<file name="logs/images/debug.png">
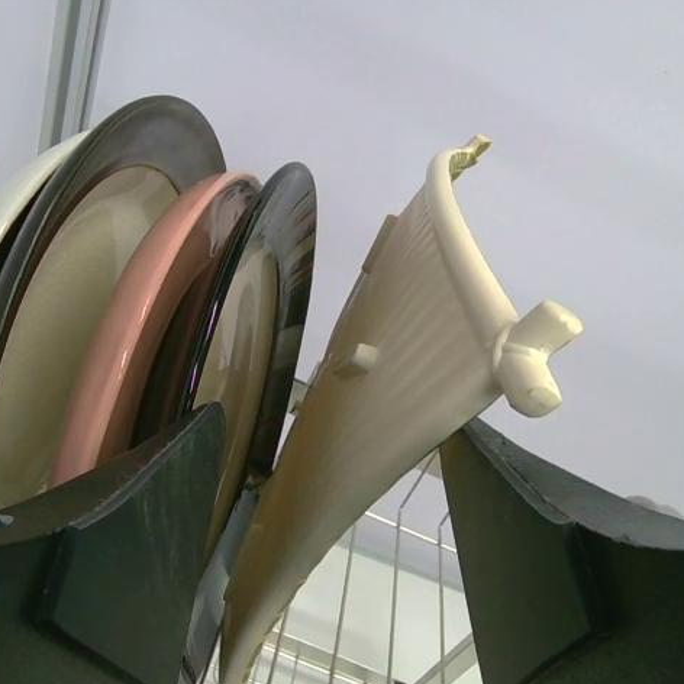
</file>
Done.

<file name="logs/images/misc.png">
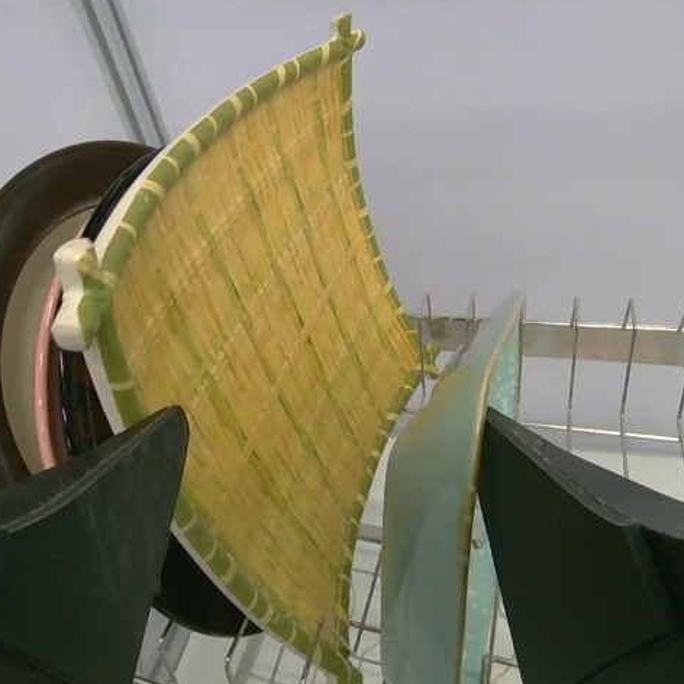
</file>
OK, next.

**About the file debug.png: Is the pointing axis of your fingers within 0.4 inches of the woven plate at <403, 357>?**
Nope.

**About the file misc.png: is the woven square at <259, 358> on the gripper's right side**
Nope.

